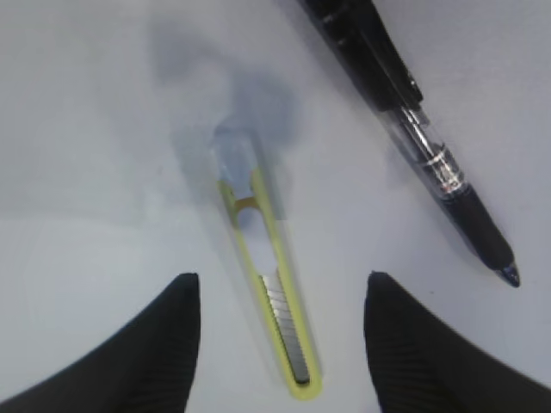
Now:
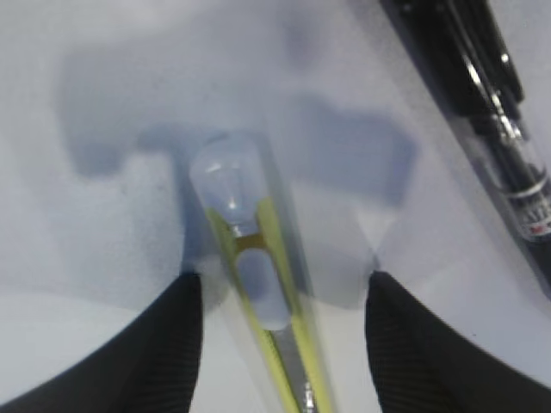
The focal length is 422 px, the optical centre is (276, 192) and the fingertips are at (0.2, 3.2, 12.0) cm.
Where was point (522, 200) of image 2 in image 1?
[431, 166]
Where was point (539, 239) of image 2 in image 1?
[449, 196]
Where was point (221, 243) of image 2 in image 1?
[226, 205]
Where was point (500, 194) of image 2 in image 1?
[417, 166]
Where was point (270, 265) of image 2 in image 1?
[261, 220]
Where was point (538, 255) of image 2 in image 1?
[452, 211]
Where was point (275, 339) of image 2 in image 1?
[265, 282]
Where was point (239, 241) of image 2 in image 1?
[239, 202]
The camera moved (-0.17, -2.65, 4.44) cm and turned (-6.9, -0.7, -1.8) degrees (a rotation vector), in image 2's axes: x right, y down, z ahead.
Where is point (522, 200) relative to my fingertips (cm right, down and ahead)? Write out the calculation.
Same point in image 1: (431, 166)
Lens distortion: small
Corrected for the turn = (431, 166) rotated by (6.9, 0.7, 1.8) degrees = (441, 119)
Parallax in x = 441 − 522 = -81 px
Pixels from centre = 441 − 276 = 165 px
Depth = (focal length × move right − pixels from centre × move ahead) / parallax = (422 × (-0.17) − 165 × 4.44) / (-81) = (-71.74 − 732.6) / (-81) = -804.34 / (-81) = 9.9 cm
Right of the camera = (x − centre x) × depth / focal length = (522 − 276) × 9.9 / 422 = 5.8 cm
Down from the camera = (y − centre y) × depth / focal length = (200 − 192) × 9.9 / 422 = 0.2 cm
Offset = (right, down, depth) − fingertips = (5.8, 0.2, 9.9) − (0.2, 3.2, 12.0) = (5.6, -3.0, -2.1) cm
If I closed now, would that point be between the fingertips? no
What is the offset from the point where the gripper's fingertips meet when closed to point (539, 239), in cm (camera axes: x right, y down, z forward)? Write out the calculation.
Same point in image 1: (449, 196)
Lens distortion: small
Corrected for the turn = (449, 196) rotated by (6.9, 0.7, 1.8) degrees = (457, 150)
Parallax in y = 150 − 239 = -89 px
Pixels from centre = 150 − 192 = -42 px
Depth = (focal length × move down − pixels from centre × move ahead) / parallax = (422 × (-2.65) − (-42) × 4.44) / (-89) = (-1118.3 − (-186.48)) / (-89) = -931.82 / (-89) = 10.5 cm
Right of the camera = (x − centre x) × depth / focal length = (539 − 276) × 10.5 / 422 = 6.5 cm
Down from the camera = (y − centre y) × depth / focal length = (239 − 192) × 10.5 / 422 = 1.2 cm
Offset = (right, down, depth) − fingertips = (6.5, 1.2, 10.5) − (0.2, 3.2, 12.0) = (6.3, -2.0, -1.5) cm
If I closed now, would that point be between the fingertips? no
